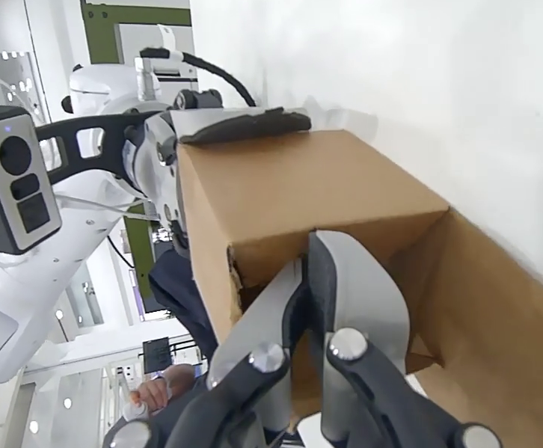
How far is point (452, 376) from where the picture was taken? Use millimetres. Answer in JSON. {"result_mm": 111}
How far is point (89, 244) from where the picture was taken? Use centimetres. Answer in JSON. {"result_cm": 37}
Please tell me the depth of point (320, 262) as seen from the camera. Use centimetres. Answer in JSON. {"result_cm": 11}
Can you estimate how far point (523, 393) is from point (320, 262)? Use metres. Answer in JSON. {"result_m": 0.07}
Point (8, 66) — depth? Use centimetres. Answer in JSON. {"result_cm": 593}
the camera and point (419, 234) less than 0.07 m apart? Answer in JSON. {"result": false}
